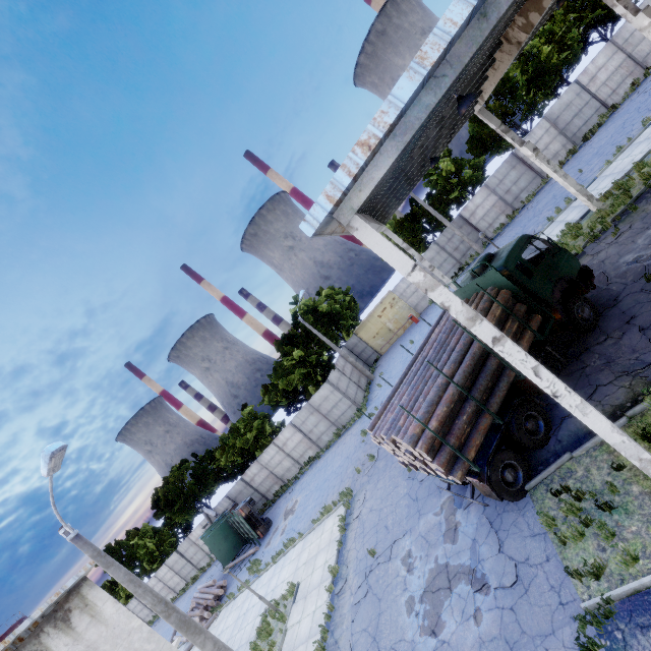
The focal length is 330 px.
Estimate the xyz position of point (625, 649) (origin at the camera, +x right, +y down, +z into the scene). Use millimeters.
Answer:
(4745, 5132, 5156)

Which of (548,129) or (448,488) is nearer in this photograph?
(448,488)

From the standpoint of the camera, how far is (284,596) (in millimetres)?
15438

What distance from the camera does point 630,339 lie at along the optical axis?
896 cm

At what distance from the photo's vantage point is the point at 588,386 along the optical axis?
30.1 ft

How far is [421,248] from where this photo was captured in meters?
32.5

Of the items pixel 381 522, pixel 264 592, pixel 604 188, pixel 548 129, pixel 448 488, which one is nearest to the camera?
pixel 448 488

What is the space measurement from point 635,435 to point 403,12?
353 ft

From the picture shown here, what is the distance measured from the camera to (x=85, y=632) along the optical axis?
37.6ft

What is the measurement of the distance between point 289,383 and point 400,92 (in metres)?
28.7

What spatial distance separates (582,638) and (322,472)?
1979 cm

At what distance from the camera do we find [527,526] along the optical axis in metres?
7.91

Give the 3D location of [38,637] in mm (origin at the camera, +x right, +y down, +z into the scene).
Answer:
(-9470, 10274, 10727)

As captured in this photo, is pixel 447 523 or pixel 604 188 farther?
pixel 604 188

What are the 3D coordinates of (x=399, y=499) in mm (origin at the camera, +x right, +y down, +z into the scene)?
(3014, 7130, 13305)

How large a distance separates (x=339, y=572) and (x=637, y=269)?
613 inches

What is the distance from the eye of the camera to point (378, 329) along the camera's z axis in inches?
1316

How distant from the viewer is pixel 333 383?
26.9m

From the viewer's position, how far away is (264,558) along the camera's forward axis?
21.9m

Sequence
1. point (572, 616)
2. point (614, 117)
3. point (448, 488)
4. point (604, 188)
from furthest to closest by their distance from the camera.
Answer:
point (614, 117) → point (604, 188) → point (448, 488) → point (572, 616)

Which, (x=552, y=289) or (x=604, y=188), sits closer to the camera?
(x=552, y=289)

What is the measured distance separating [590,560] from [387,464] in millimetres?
10499

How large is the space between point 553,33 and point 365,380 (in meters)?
32.6
